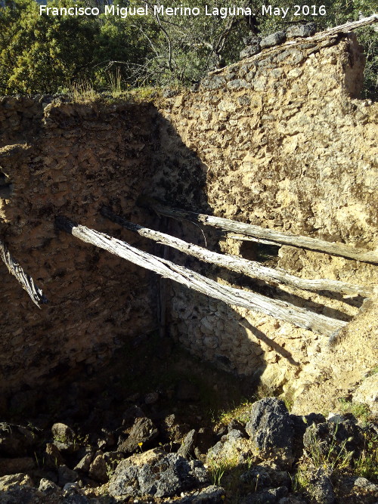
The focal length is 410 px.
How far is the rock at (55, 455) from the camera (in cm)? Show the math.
Opposite edges: (52, 442), (52, 469)
Physical size ≈ 31.5 cm
Apparent size = 469 − 442 = 27 px
Depth = focal length × physical size ÷ apparent size = 410 × 31.5 ÷ 27 = 478.3 cm
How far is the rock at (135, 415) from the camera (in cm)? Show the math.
Opposite edges: (121, 424), (143, 410)
Physical size ≈ 34.2 cm
Apparent size = √((143 − 121)² + (424 − 410)²) = 26 px
Depth = focal length × physical size ÷ apparent size = 410 × 34.2 ÷ 26 = 539.3 cm
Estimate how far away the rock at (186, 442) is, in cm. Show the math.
Opposite edges: (195, 429), (182, 456)
Physical size ≈ 35.6 cm
Apparent size = √((195 − 182)² + (456 − 429)²) = 30 px
Depth = focal length × physical size ÷ apparent size = 410 × 35.6 ÷ 30 = 486.5 cm
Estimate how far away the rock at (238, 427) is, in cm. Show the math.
Opposite edges: (227, 430), (245, 430)
Physical size ≈ 20.0 cm
Apparent size = 245 − 227 = 18 px
Depth = focal length × physical size ÷ apparent size = 410 × 20.0 ÷ 18 = 455.6 cm
